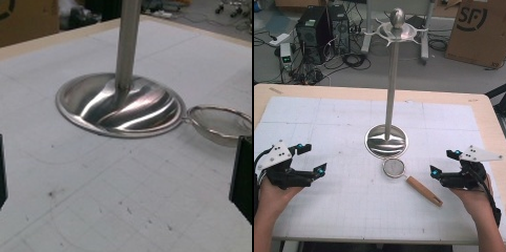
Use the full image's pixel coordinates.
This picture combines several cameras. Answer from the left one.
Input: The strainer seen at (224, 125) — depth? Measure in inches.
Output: 13 in
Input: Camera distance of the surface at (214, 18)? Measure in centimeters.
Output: 342 cm
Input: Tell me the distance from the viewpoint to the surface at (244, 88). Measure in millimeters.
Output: 414 mm
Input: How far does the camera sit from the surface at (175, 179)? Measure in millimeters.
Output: 247 mm
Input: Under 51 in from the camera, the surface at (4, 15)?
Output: nope
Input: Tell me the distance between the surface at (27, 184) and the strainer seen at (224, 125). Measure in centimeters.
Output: 22 cm
